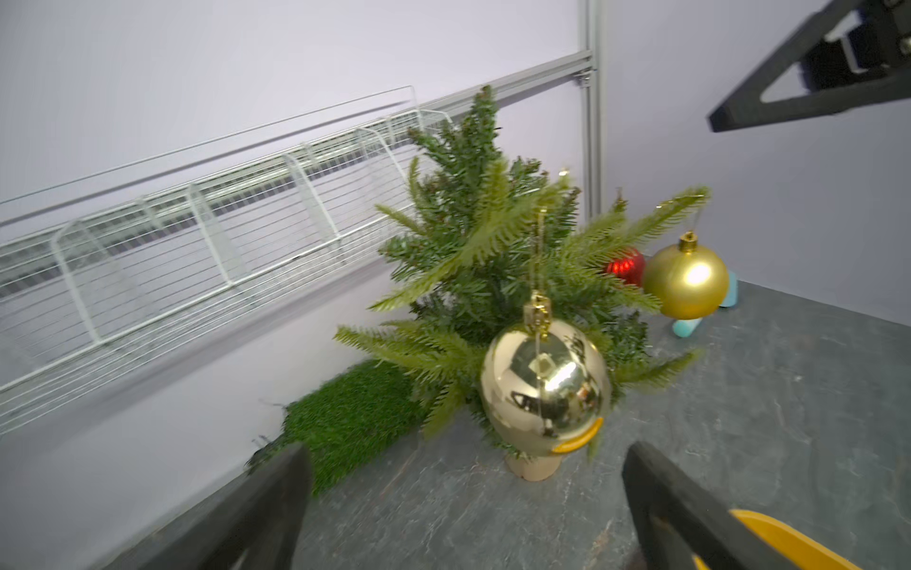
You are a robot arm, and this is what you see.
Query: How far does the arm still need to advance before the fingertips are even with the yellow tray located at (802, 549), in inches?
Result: Looks like 3.0in.
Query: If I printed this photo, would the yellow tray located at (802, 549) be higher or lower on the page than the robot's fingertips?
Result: The yellow tray located at (802, 549) is lower in the photo.
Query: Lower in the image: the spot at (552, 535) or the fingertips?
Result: The spot at (552, 535) is lower in the image.
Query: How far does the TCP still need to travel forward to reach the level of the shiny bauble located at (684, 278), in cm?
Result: 15.3cm more.
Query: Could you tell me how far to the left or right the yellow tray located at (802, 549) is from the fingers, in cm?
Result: Maybe 28.0cm right.
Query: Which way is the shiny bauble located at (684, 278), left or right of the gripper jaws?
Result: That's right.
